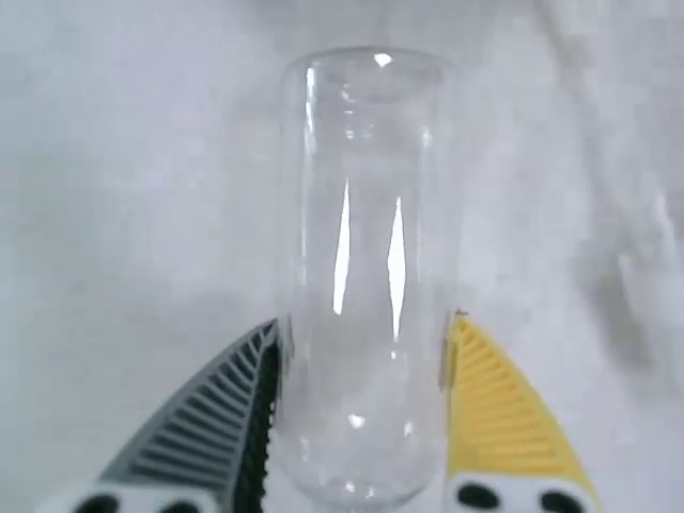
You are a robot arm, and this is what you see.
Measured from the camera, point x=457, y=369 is 4.6 inches away.
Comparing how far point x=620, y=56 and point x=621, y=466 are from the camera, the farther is point x=621, y=466.
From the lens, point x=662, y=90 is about 4.8 inches away.
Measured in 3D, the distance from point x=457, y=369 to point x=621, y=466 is 2.8 inches.
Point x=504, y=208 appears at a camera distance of 5.3 inches.
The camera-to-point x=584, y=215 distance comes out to 5.2 inches.
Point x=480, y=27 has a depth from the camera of 4.9 inches.
